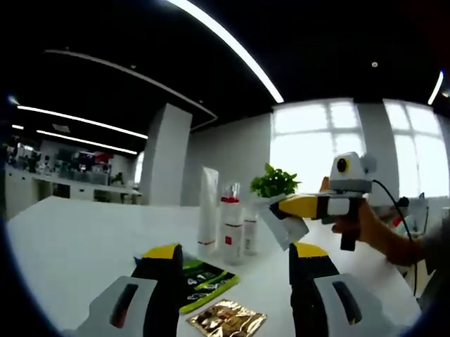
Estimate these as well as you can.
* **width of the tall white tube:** 3.9 cm
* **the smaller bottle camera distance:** 31.5 cm
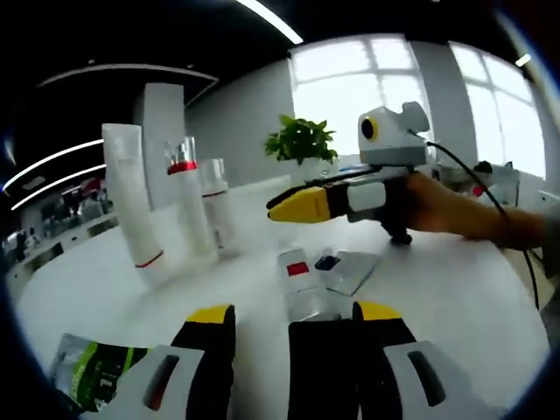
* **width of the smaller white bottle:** 3.0 cm
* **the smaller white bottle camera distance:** 20.7 cm
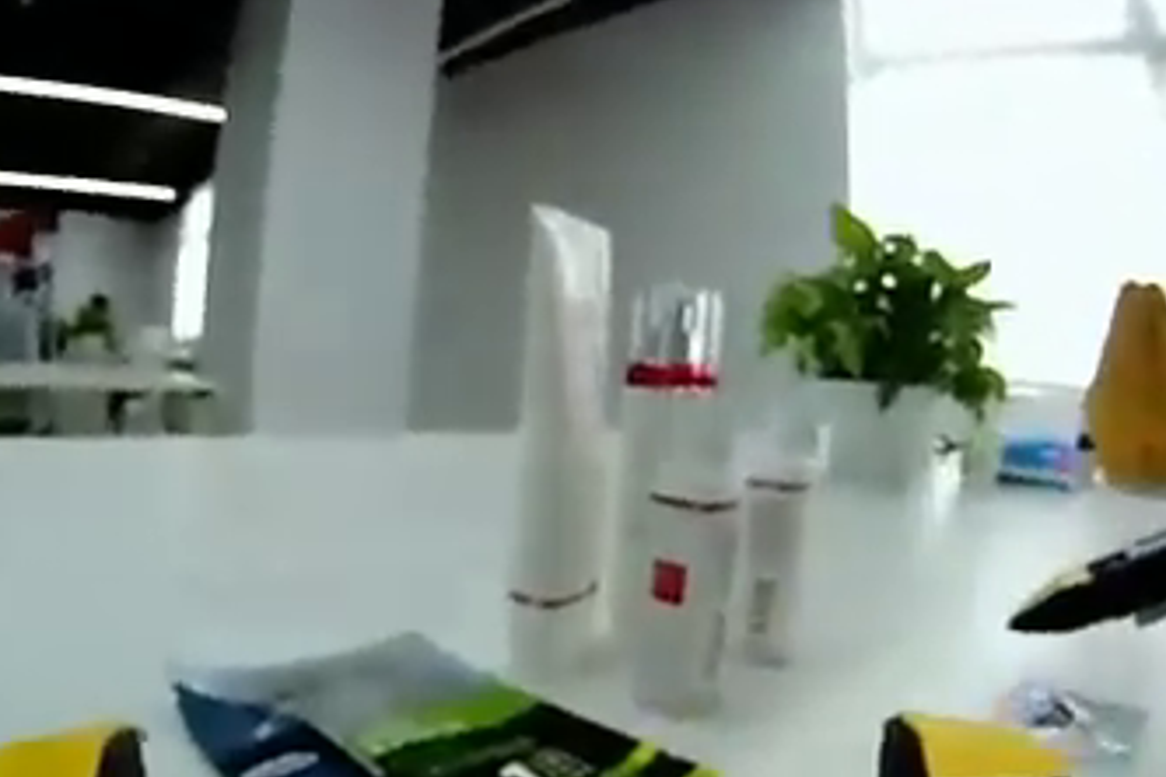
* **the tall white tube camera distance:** 28.5 cm
